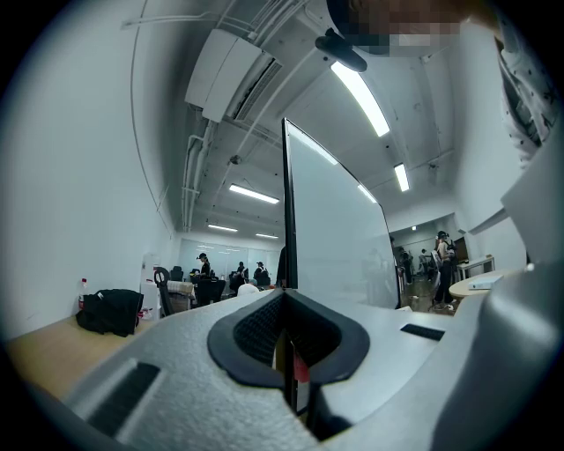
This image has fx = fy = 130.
What's the z-distance of point <315, 237> from the camera?
Answer: 0.32 m
Looking at this photo, is point <395, 225> or point <189, 140> farther from where the picture was taken?
Answer: point <395, 225>
Work out how far point <162, 239> is from the camera's viewpoint.
Answer: 2.65 m
